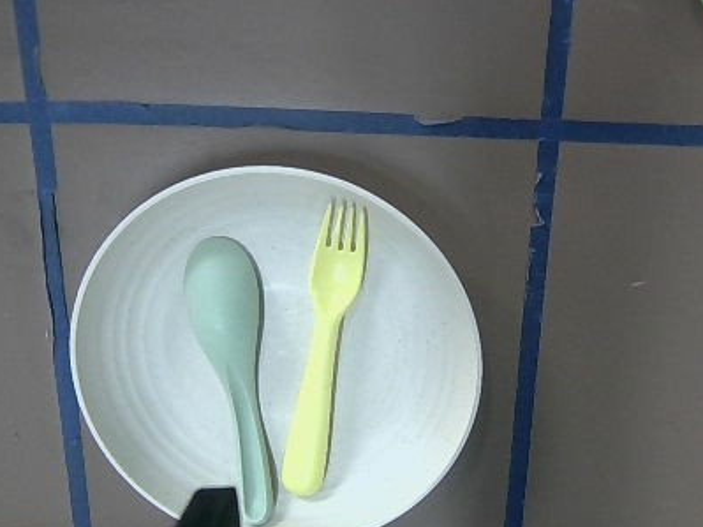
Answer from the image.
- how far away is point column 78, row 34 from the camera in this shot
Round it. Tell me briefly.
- Maybe 15 inches.
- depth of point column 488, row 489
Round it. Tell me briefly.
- Looks like 17 inches.
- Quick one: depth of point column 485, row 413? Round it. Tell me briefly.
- Depth: 17 inches.
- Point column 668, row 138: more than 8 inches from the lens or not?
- Yep
